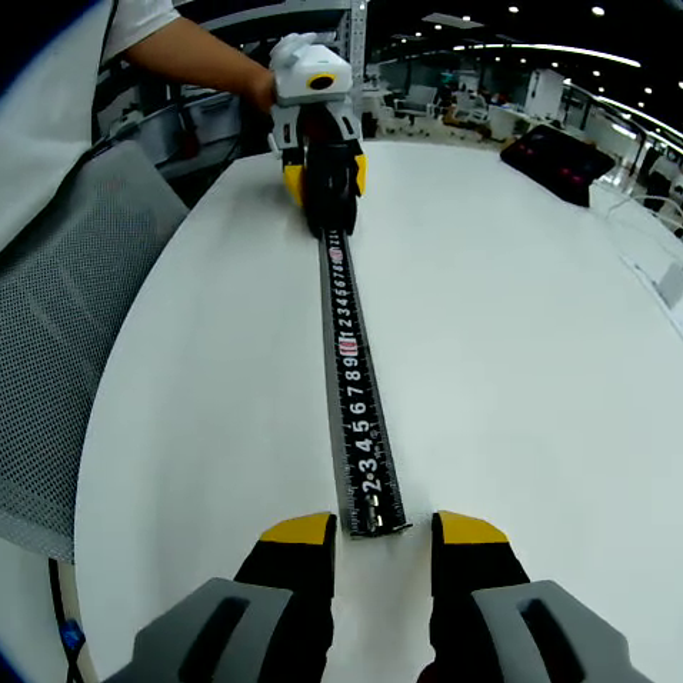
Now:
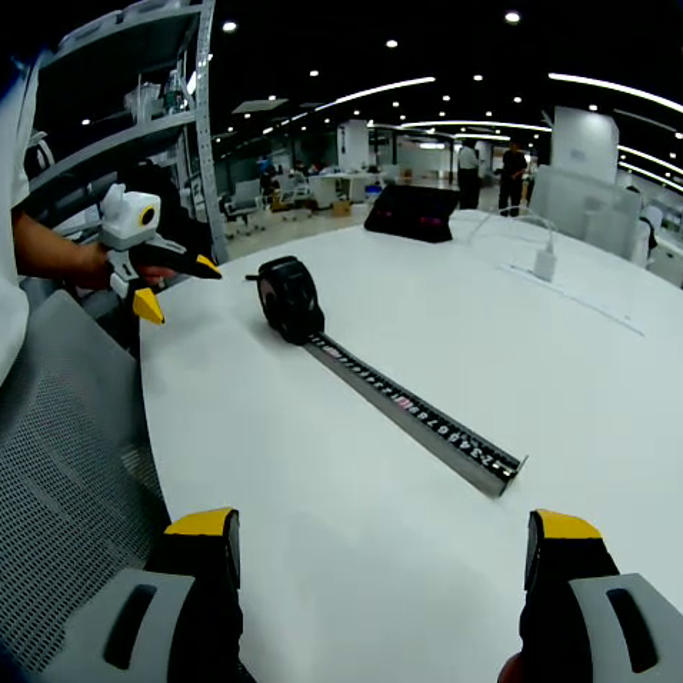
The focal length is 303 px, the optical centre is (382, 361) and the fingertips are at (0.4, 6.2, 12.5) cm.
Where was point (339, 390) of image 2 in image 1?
[310, 304]
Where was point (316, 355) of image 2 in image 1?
[321, 254]
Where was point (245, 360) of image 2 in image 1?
[261, 238]
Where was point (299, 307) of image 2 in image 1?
[334, 192]
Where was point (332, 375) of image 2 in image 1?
[317, 282]
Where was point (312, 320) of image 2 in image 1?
[340, 212]
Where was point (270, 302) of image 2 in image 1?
[305, 179]
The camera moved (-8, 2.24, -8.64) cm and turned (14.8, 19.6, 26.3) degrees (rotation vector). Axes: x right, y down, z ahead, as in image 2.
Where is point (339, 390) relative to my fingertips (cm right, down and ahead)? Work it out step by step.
Same point in image 1: (310, 304)
Lens distortion: small
Without the rotation = (310, 304) rotated by (-14.8, -19.6, -26.3) degrees = (186, 449)
Parallax in x = 186 − 339 = -153 px
Pixels from centre = 186 − 382 = -196 px
Depth = (focal length × move right − pixels from centre × move ahead) ÷ parallax = (303 × (-8) − (-196) × (-8.64)) ÷ (-153) = (-2424 − 1693.44) ÷ (-153) = -4117.44 ÷ (-153) = 26.9 cm
Right of the camera = (x − centre x) × depth ÷ focal length = (339 − 382) × 26.9 ÷ 303 = -3.8 cm
Down from the camera = (y − centre y) × depth ÷ focal length = (390 − 361) × 26.9 ÷ 303 = 2.6 cm
From the fingertips = (right, down, depth) − fingertips = (-3.8, 2.6, 26.9) − (0.4, 6.2, 12.5) = (-4.2, -3.6, 14.4) cm
If I closed now, would that point be between the fingertips? no
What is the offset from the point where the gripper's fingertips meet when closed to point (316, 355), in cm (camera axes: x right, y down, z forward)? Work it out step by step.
Same point in image 1: (321, 254)
Lens distortion: small
Without the rotation = (321, 254) rotated by (-14.8, -19.6, -26.3) degrees = (179, 391)
Parallax in x = 179 − 316 = -137 px
Pixels from centre = 179 − 382 = -203 px
Depth = (focal length × move right − pixels from centre × move ahead) ÷ parallax = (303 × (-8) − (-203) × (-8.64)) ÷ (-137) = (-2424 − 1753.92) ÷ (-137) = -4177.92 ÷ (-137) = 30.5 cm
Right of the camera ≈ -6.8 cm
Down from the camera ≈ -0.6 cm
From the fingertips = (right, down, depth) − fingertips = (-6.8, -0.6, 30.5) − (0.4, 6.2, 12.5) = (-7.2, -6.8, 18.0) cm
If I closed now, would that point be between the fingertips? no
